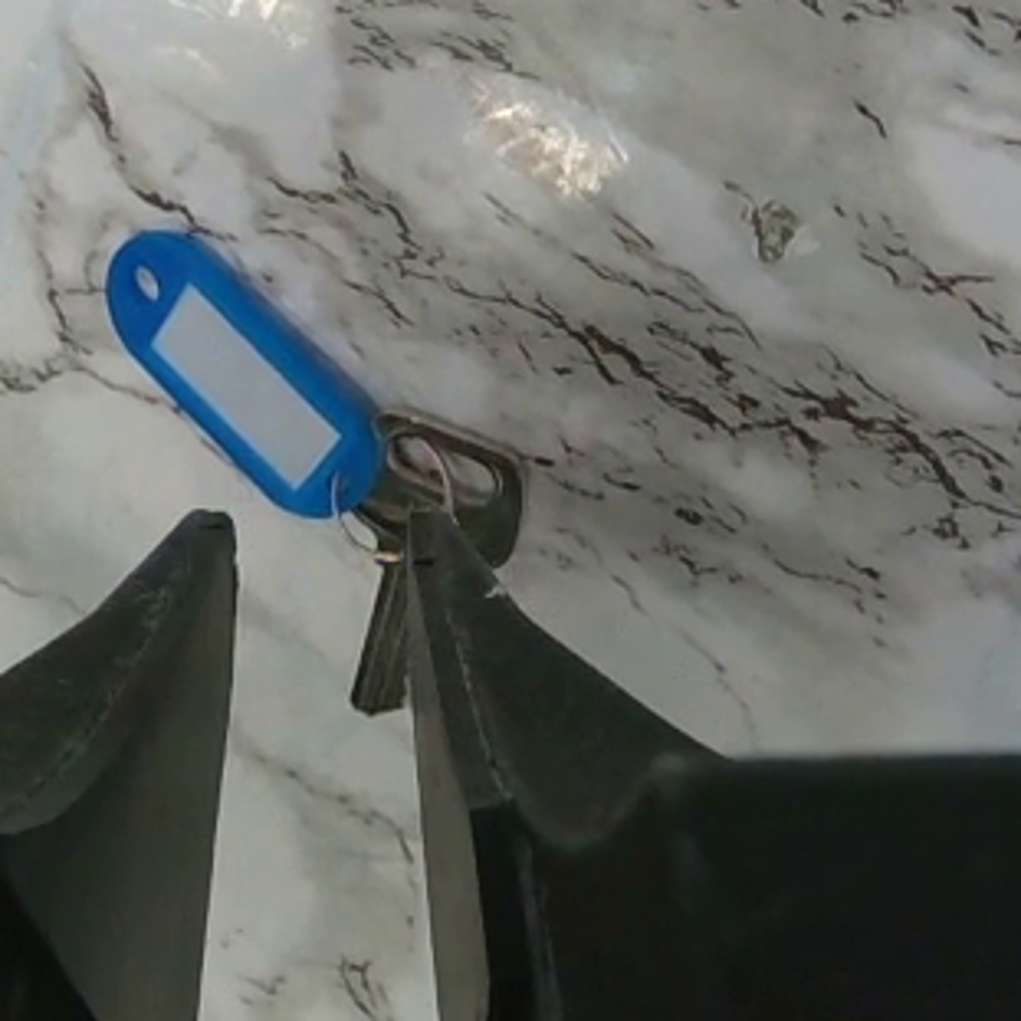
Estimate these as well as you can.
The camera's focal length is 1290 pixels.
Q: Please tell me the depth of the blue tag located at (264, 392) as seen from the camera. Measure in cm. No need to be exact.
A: 18 cm
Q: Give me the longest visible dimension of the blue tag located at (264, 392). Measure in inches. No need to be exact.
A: 2 in
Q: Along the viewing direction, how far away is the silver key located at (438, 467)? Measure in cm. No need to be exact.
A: 17 cm
